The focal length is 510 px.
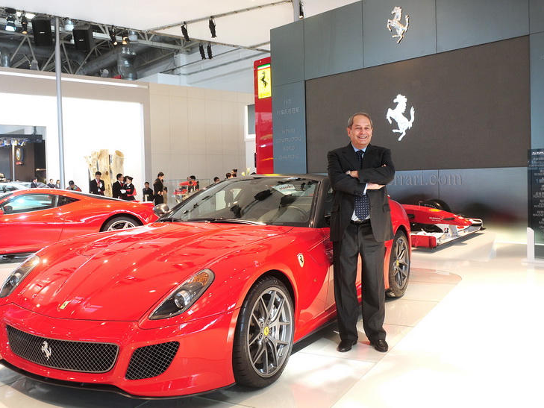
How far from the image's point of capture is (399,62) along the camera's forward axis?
10.0 m

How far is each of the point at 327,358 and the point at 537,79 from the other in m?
6.71

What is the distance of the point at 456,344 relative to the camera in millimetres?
3490

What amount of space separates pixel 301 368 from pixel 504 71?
24.6 ft

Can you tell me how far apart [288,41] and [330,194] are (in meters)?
9.01

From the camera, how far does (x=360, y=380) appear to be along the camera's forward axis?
2880mm

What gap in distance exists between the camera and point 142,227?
3681 mm

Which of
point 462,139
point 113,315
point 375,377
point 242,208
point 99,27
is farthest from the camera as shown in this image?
point 99,27

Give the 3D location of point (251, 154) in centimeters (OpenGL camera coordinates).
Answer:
(-94, 230, -2379)

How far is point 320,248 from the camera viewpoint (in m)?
3.31

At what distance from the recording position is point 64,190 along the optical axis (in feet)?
25.3

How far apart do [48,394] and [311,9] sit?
11.7 meters

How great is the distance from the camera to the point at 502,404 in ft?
8.36

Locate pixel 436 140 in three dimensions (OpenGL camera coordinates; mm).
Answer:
(3106, 1200, -9617)

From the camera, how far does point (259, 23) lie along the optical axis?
13.8m

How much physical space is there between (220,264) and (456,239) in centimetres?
668

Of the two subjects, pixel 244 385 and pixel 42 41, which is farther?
pixel 42 41

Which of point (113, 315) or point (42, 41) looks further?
point (42, 41)

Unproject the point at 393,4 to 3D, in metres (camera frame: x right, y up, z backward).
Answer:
(2.37, 3.90, -9.91)

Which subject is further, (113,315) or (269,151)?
(269,151)

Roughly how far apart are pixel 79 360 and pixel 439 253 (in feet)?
20.1

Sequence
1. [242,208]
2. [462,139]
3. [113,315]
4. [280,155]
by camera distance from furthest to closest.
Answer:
1. [280,155]
2. [462,139]
3. [242,208]
4. [113,315]

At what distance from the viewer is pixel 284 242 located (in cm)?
301
